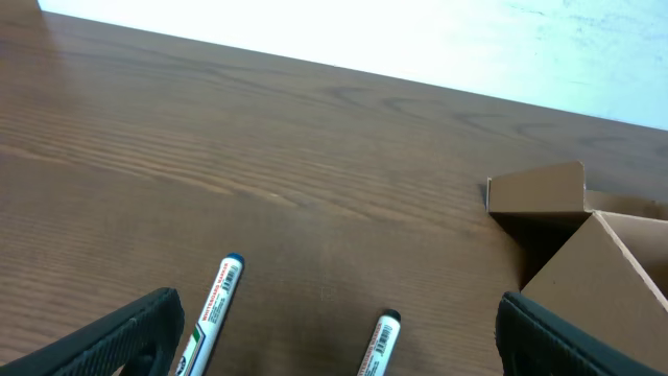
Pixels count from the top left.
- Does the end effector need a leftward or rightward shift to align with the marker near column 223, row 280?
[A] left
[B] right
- A
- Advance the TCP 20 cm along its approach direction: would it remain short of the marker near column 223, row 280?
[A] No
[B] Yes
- A
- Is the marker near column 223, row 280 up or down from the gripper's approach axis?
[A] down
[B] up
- A
